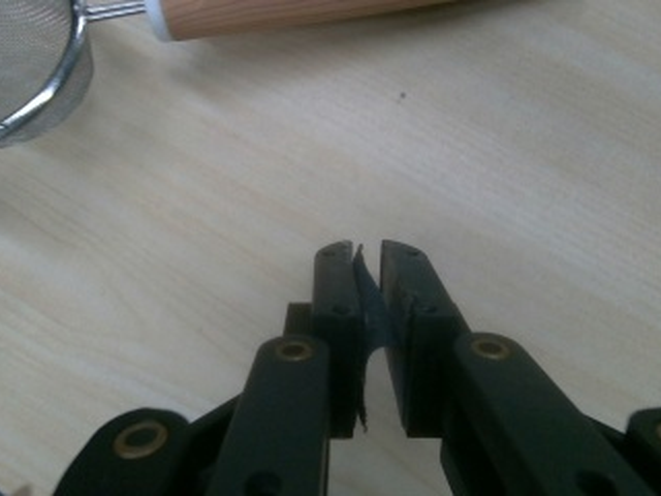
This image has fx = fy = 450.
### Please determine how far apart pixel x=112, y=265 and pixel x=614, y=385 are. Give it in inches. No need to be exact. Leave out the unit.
6

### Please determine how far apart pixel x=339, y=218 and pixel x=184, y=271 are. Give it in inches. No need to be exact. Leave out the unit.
2

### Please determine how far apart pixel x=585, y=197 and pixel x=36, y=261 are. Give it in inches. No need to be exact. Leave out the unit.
7

